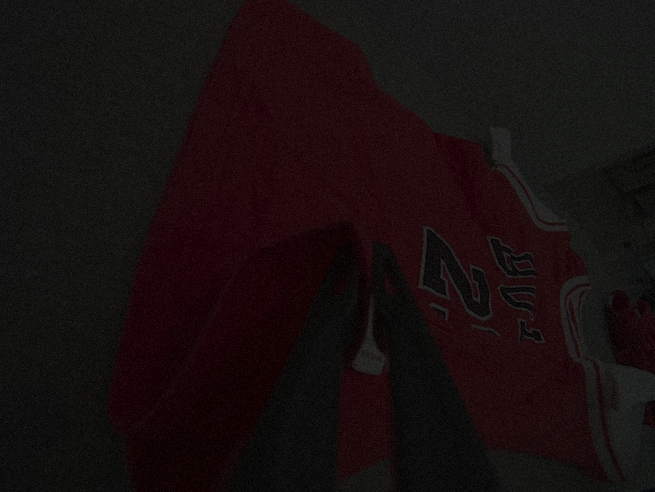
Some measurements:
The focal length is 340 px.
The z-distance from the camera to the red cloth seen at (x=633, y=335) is 38.4 cm.
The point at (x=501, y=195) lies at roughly 26.2 cm from the camera.
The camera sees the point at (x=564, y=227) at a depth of 35.4 cm.
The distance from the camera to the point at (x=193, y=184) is 12.8 cm.
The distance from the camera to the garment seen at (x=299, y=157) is 16.0 cm.
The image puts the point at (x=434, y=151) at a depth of 24.6 cm.
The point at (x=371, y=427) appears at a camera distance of 14.6 cm.
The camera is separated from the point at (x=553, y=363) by 25.0 cm.
